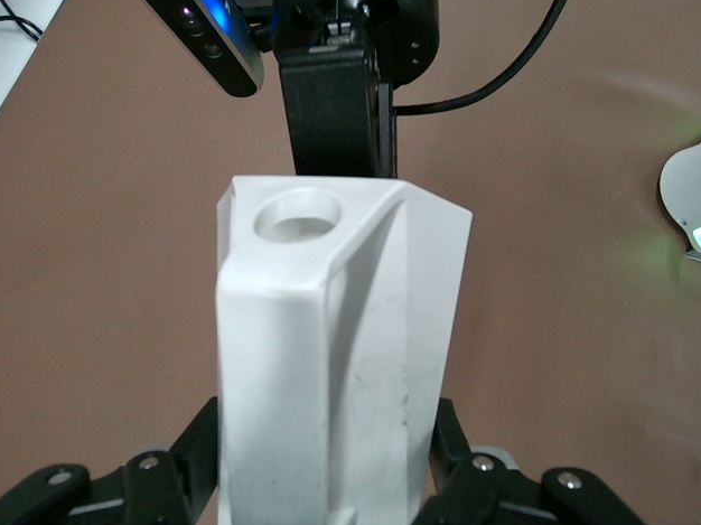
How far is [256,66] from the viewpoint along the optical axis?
21.3 cm

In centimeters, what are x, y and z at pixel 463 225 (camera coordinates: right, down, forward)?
(3.5, -1.1, 13.5)

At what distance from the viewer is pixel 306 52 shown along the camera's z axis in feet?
0.566

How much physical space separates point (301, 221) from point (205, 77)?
0.616 metres

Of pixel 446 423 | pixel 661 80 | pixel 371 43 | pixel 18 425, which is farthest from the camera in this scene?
pixel 661 80

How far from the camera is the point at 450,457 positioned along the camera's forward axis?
12.4cm

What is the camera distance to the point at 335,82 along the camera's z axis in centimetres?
17.3

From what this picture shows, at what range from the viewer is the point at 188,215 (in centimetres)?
58.4

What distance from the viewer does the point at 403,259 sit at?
0.117m

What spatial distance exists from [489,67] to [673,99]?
0.288 meters

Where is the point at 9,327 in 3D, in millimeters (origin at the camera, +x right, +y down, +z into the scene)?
(-423, 81, 539)

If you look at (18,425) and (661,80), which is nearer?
(18,425)

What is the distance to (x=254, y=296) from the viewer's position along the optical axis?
0.087 m

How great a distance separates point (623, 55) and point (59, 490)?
84.5cm

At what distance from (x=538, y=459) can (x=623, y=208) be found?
1.201 feet

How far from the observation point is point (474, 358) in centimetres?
55.1

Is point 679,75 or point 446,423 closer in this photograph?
point 446,423

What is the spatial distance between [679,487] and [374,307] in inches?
24.82

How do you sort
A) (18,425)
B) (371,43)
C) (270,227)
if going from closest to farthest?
(270,227), (371,43), (18,425)

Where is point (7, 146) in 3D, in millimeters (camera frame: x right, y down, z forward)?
(-469, -159, 597)

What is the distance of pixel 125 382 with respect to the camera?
1.735ft

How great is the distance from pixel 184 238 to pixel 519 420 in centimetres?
48.9

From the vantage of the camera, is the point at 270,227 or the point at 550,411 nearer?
the point at 270,227
